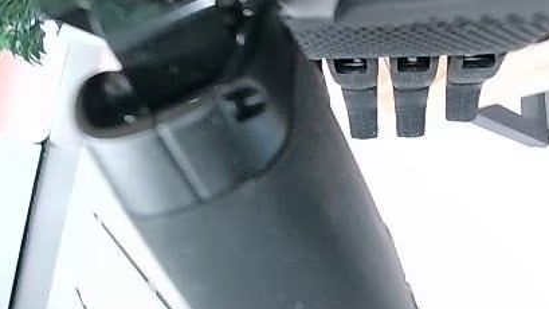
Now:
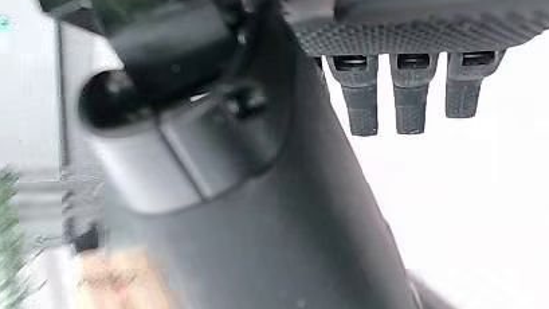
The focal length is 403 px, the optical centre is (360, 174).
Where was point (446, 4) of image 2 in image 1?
on the gripper
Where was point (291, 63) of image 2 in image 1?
on the gripper
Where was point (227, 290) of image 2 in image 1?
on the gripper
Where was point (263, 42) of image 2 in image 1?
on the gripper
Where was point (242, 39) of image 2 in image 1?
on the gripper
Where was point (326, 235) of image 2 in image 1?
on the gripper
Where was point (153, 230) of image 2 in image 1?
on the gripper
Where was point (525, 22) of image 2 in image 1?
on the gripper
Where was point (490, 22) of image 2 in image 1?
on the gripper
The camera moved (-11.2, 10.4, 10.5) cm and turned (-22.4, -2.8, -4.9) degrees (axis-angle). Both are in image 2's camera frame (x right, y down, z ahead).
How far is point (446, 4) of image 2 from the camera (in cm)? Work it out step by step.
In image 1: it moves with the camera, so can't triangulate
Depth ≈ 6.0 cm
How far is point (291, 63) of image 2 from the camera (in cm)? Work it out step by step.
In image 1: it moves with the camera, so can't triangulate
Depth ≈ 6.3 cm
